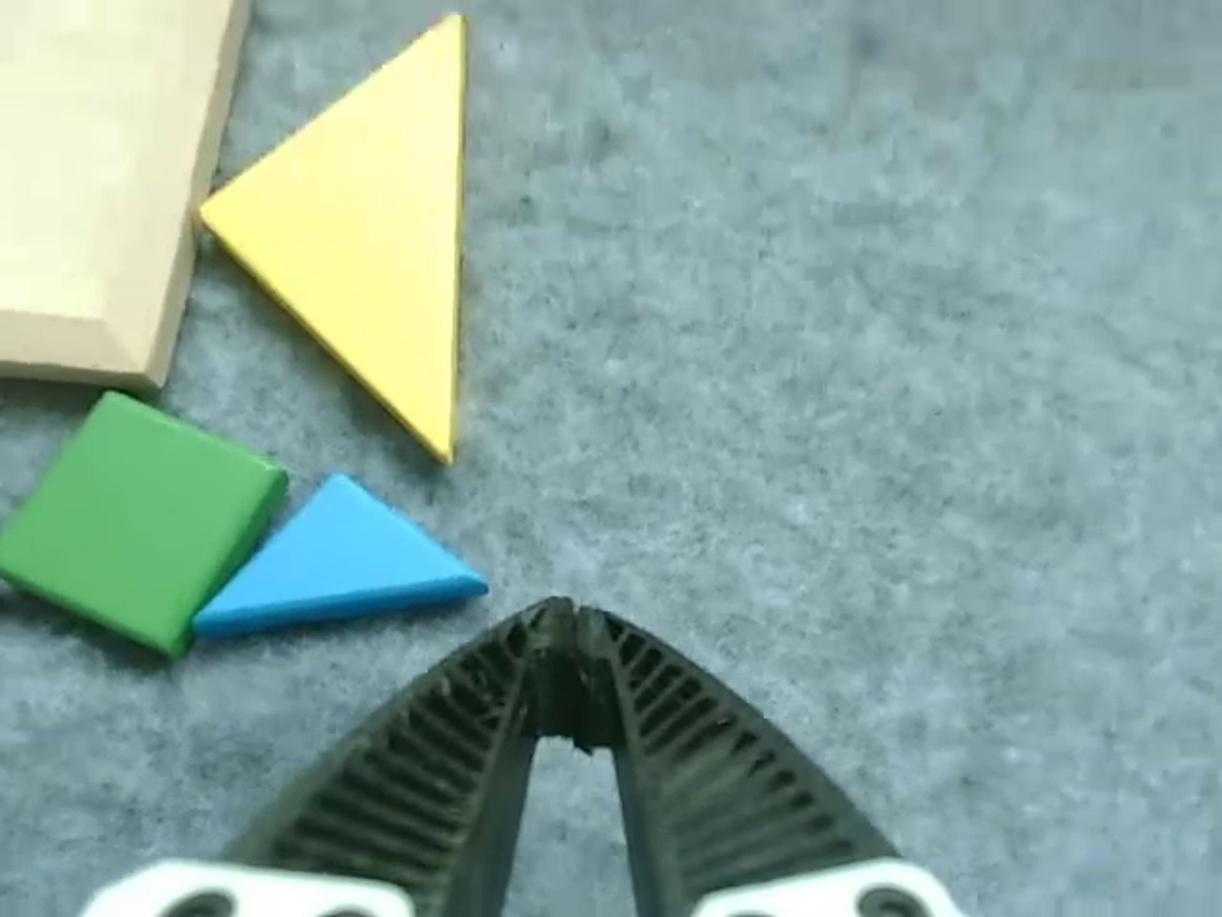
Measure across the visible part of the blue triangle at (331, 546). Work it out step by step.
Real size ~ 2.3 cm
Edges: (322, 483), (342, 617)
Size in pixels = sqrt((342 - 322)**2 + (617 - 483)**2) = 135 px
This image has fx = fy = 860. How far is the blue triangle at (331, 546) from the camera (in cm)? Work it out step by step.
Distance from the camera = focal length * real size / size in pixels = 860 * 2.3 / 135 = 14.7 cm
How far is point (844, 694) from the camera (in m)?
0.160
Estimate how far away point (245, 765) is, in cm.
14.4
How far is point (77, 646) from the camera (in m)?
0.145
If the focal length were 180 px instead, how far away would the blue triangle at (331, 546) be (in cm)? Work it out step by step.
Distance from the camera = focal length * real size / size in pixels = 180 * 2.3 / 135 = 3.1 cm
